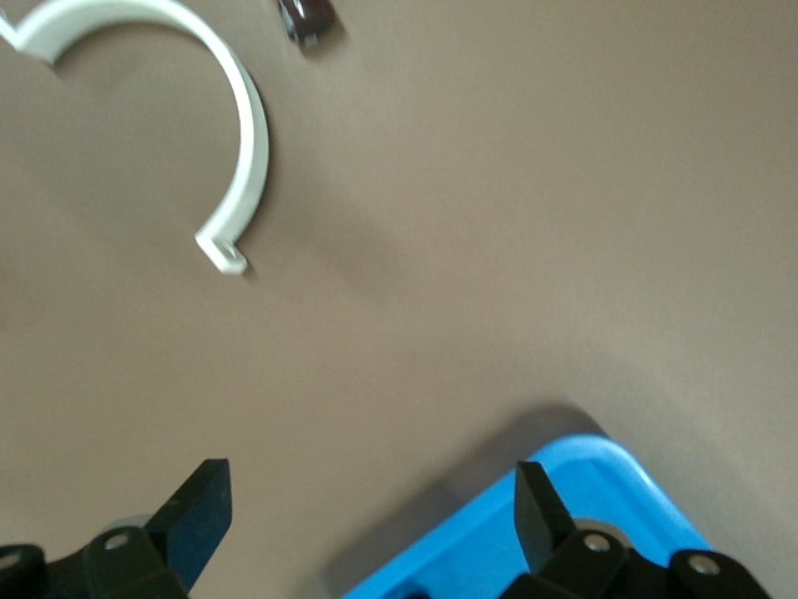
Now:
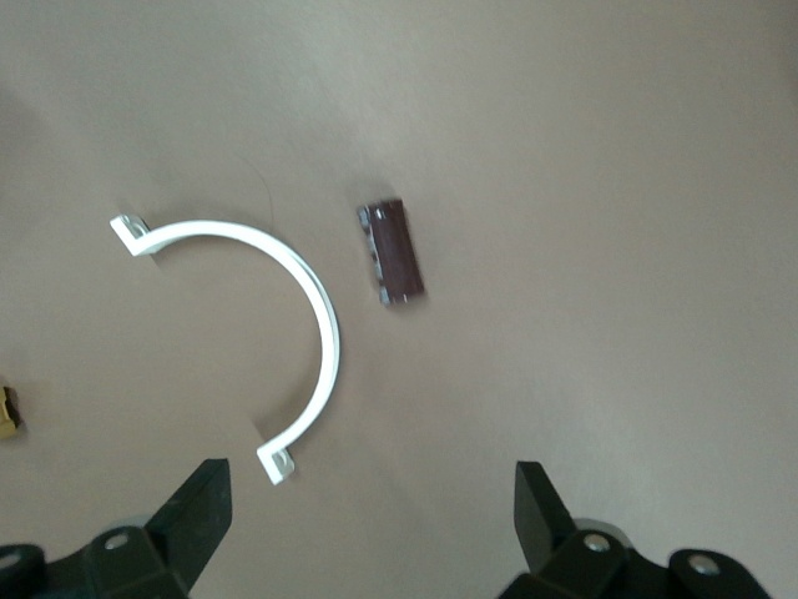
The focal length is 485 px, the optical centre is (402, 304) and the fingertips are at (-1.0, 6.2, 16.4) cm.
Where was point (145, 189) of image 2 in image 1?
out of view
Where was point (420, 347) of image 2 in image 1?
[348, 92]
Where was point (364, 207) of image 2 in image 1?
out of view
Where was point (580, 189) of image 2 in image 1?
out of view
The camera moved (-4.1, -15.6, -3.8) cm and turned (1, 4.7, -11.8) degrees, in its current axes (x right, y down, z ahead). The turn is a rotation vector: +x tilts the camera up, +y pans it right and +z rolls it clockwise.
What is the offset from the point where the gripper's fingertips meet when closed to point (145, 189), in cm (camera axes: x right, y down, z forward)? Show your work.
Same point in image 1: out of view, so can't triangulate
Estimated depth ≈ 32.0 cm
Right of the camera ≈ -17.2 cm
Down from the camera ≈ -7.7 cm
Offset = (right, down, depth) - fingertips = (-17.2, -7.7, 32.0) - (-1.0, 6.2, 16.4) = (-16.2, -13.9, 15.6) cm
If I closed now, would that point be between the fingertips? no
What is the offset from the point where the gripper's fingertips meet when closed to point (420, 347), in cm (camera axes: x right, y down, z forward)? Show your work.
Same point in image 1: (348, 92)
Lens distortion: small
Without the rotation = (348, 92) rotated by (-1, -4.7, 11.8) degrees = (352, 90)
Shift in y = 90 - 347 = -257 px
Pixels from centre = 90 - 304 = -214 px
Depth = (focal length · move down - pixels from centre · move ahead) / shift = (485 · (-15.6) - (-214) · (-3.8)) / (-257) = (-7566 - 813.2) / (-257) = -8379.2 / (-257) = 32.6 cm
Right of the camera = (x - centre x) · depth / focal length = (420 - 402) · 32.6 / 485 = 1.2 cm
Down from the camera = (y - centre y) · depth / focal length = (347 - 304) · 32.6 / 485 = 2.9 cm
Offset = (right, down, depth) - fingertips = (1.2, 2.9, 32.6) - (-1.0, 6.2, 16.4) = (2.2, -3.3, 16.2) cm
If I closed now, would that point be between the fingertips? no
